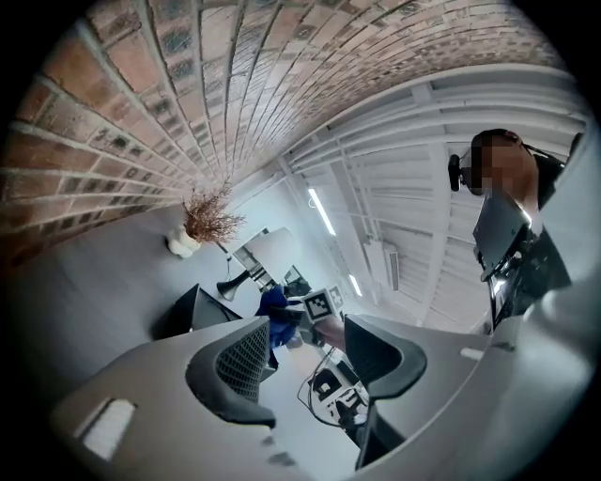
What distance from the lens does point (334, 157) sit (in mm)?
1988

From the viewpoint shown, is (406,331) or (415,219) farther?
(415,219)

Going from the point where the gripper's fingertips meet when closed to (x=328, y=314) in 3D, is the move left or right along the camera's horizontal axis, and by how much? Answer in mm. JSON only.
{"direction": "right", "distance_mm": 46}

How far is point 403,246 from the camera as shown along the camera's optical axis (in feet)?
7.88

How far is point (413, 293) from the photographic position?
286.2 centimetres

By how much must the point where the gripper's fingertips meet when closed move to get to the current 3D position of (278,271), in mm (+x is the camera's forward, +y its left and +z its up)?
(421, 105, -58)

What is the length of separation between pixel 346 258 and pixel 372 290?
1.28 metres

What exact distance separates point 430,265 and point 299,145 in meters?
3.38

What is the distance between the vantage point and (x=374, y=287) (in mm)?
3840

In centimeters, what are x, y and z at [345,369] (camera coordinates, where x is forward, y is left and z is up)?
(100.4, -37.5, -116.2)

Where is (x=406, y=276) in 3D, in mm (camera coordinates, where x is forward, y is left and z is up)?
(2791, -2337, -794)

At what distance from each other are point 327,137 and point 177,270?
262.7cm

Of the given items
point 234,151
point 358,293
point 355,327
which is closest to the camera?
point 355,327

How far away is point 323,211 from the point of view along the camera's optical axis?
112.94 inches

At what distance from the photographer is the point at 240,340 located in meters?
0.07

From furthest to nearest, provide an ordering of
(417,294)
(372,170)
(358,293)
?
(358,293), (417,294), (372,170)

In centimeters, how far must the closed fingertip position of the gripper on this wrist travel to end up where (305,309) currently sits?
22.3

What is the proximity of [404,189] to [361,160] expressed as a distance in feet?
2.67

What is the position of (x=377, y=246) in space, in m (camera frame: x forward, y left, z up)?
(2.583, -1.444, -0.090)

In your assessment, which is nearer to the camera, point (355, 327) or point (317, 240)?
point (355, 327)

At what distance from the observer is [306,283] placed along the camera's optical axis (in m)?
2.59

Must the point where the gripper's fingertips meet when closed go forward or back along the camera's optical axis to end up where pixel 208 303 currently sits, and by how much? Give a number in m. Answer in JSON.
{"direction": "forward", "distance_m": 0.153}

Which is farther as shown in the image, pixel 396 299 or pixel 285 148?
pixel 396 299

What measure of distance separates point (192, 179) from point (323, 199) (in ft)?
9.69

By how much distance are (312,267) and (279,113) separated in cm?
413.6

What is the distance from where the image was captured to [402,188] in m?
1.75

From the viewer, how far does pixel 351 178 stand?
86.15 inches
